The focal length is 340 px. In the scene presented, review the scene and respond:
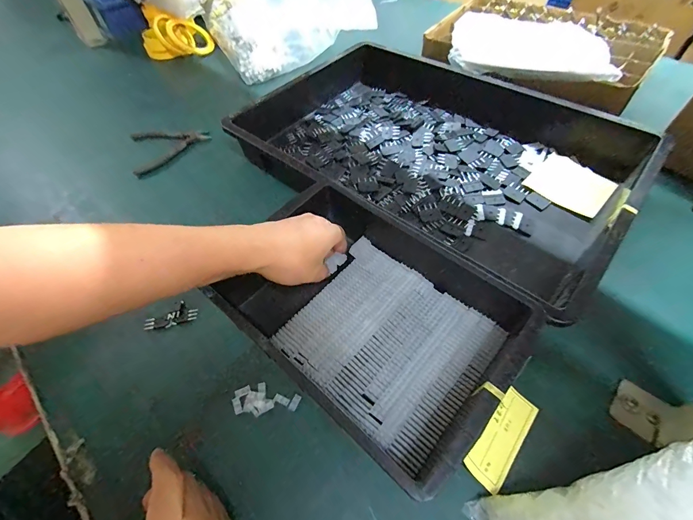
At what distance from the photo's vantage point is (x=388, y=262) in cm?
41.8

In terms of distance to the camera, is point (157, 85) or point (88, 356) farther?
point (157, 85)

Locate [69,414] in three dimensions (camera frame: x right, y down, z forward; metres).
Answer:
(-0.292, 0.163, 0.361)

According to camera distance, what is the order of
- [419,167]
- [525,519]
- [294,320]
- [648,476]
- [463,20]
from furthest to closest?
[463,20] > [419,167] > [294,320] > [525,519] > [648,476]

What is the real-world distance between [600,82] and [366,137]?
15.22 inches

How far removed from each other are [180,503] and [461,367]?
0.868 feet

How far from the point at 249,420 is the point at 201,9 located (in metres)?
0.97

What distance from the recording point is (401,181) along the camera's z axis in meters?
0.52

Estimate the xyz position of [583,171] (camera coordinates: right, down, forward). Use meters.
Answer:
(0.366, -0.137, 0.527)

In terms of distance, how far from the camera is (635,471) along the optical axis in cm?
25.3

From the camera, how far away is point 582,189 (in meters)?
0.50

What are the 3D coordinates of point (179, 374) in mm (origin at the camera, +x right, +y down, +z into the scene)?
(-190, 131, 389)

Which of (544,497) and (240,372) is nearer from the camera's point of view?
(544,497)

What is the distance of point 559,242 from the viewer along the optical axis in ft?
1.49

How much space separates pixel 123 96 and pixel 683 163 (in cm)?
120.9

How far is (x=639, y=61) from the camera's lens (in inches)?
23.35

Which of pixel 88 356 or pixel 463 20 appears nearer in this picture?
pixel 88 356

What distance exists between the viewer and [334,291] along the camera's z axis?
398mm

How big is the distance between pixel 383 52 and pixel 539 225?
18.06 inches

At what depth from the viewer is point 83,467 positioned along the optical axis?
335 millimetres

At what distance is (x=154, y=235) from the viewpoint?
27.6cm

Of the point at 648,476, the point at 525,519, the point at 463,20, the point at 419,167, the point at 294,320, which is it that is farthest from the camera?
the point at 463,20

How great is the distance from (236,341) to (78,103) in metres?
0.97
